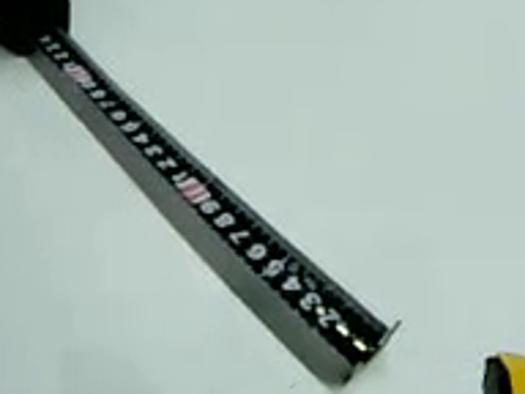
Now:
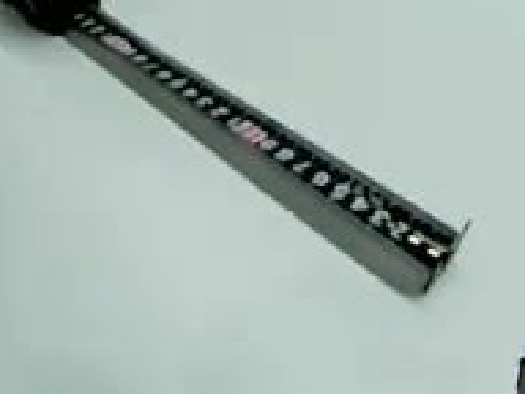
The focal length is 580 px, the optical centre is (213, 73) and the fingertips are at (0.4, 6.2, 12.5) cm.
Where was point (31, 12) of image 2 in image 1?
out of view
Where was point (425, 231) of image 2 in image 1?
[354, 322]
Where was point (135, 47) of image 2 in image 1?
[95, 80]
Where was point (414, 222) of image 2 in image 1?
[344, 311]
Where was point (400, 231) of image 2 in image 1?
[329, 318]
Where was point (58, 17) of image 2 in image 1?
[25, 39]
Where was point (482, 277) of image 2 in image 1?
[409, 373]
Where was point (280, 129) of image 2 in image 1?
[224, 191]
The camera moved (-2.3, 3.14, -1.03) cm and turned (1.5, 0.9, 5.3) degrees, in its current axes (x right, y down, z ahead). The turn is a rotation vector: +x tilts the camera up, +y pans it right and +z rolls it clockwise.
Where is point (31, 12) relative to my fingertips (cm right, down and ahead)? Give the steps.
In image 1: out of view, so can't triangulate
Depth by eye ≈ 32.2 cm
Right of the camera ≈ -10.5 cm
Down from the camera ≈ -3.5 cm
Offset = (right, down, depth) - fingertips = (-10.5, -3.5, 32.2) - (0.4, 6.2, 12.5) = (-10.9, -9.7, 19.7) cm
Would closing now pinch that exact spot? no
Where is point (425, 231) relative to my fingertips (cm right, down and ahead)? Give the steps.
In image 1: (354, 322)
Lens distortion: too large to triangulate
Depth by eye ≈ 20.2 cm
Right of the camera ≈ 8.0 cm
Down from the camera ≈ 5.9 cm
Offset = (right, down, depth) - fingertips = (8.0, 5.9, 20.2) - (0.4, 6.2, 12.5) = (7.6, -0.3, 7.7) cm
Would closing now pinch that exact spot? no
